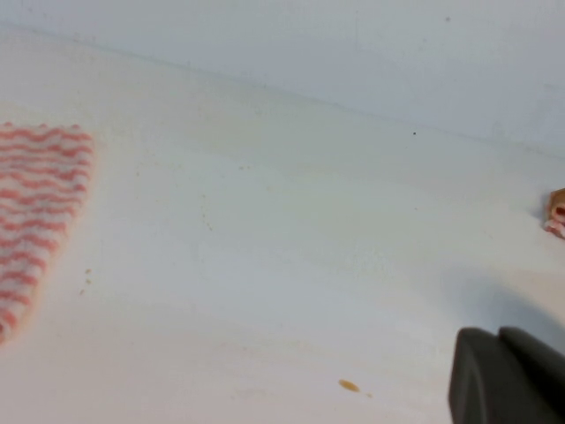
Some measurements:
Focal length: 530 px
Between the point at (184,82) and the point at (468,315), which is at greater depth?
the point at (184,82)
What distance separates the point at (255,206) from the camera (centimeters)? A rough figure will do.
38 cm
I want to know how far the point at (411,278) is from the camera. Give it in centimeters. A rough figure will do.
36 cm
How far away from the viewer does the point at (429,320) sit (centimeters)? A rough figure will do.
34 cm
